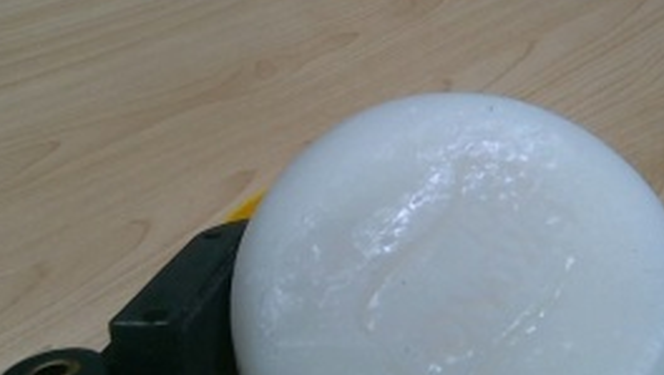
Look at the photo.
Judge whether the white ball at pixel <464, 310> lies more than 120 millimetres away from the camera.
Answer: nope
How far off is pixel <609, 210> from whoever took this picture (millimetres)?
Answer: about 72 millimetres
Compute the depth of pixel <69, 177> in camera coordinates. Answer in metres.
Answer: about 0.258 metres
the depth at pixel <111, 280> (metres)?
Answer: about 0.227 metres
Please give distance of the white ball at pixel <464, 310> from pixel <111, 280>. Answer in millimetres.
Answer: about 192 millimetres
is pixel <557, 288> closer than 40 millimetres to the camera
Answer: nope
